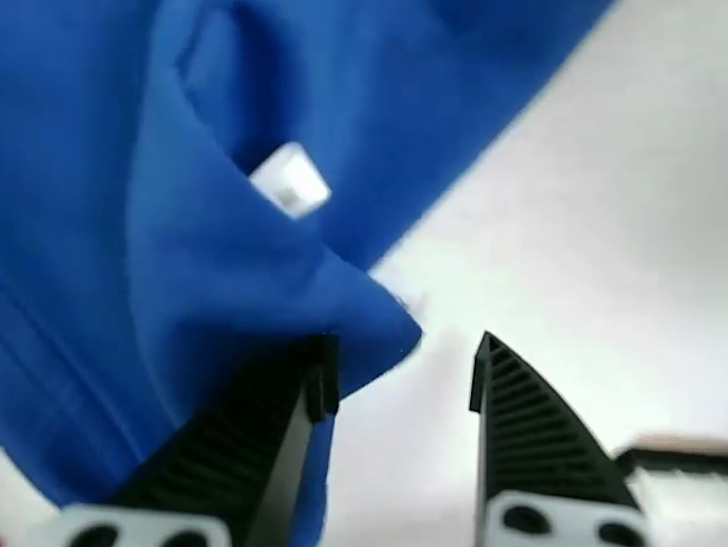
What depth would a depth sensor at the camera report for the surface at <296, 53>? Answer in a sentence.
Its depth is about 9 cm.
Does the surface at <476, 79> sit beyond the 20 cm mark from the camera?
Nope
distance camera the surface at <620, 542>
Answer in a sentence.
That's 7 cm.
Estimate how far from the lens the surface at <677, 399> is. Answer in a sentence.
It's roughly 17 cm from the lens.
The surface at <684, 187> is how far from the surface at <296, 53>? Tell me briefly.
~9 cm
